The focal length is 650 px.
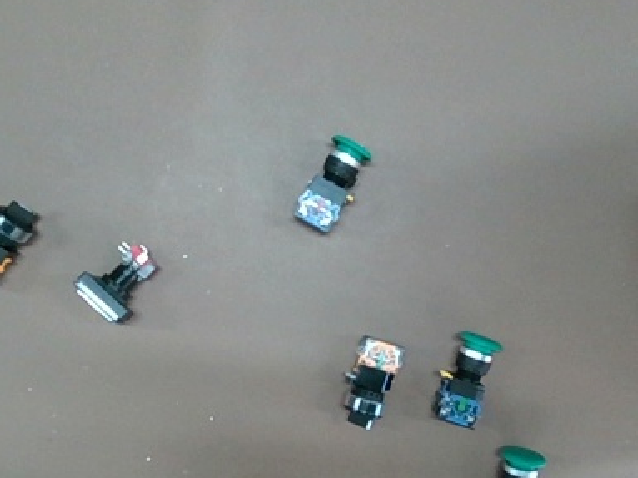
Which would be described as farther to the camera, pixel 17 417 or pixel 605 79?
pixel 605 79

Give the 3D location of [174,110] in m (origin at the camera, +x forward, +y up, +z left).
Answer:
(0.567, 0.110, 0.126)

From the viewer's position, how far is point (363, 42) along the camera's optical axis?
578mm

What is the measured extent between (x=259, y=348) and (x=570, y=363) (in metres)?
0.277

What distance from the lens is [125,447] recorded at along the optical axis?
550 mm

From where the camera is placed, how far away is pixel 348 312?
22.25 inches

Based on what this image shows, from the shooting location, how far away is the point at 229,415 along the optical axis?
55.6cm

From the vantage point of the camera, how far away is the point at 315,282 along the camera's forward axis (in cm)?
56.5

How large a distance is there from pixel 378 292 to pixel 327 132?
0.480 ft

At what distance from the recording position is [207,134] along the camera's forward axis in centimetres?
56.7

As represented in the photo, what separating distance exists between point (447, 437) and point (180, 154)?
34.2 centimetres

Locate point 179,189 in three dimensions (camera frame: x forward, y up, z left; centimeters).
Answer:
(56.4, 4.3, 12.2)

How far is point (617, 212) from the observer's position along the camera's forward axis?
58.2cm

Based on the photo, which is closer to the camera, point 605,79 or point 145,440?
point 145,440

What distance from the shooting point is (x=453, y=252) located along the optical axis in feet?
1.878

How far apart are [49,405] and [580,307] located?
47.9 cm

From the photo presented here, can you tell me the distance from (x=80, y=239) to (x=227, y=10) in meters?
0.235

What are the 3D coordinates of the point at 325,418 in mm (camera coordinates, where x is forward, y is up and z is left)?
(559, -159, -6)

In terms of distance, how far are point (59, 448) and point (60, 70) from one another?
1.086ft

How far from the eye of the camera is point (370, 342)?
0.547 meters
